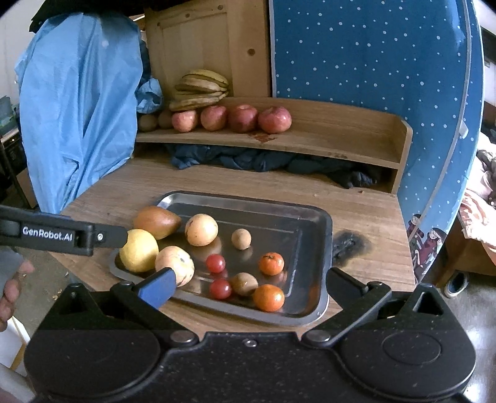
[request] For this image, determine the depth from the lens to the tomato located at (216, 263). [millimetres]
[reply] 278mm
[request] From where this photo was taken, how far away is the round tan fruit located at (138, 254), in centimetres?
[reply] 26.2cm
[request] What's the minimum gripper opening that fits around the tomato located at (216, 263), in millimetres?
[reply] 25mm
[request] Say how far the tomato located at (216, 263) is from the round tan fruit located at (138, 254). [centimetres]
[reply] 9.9cm
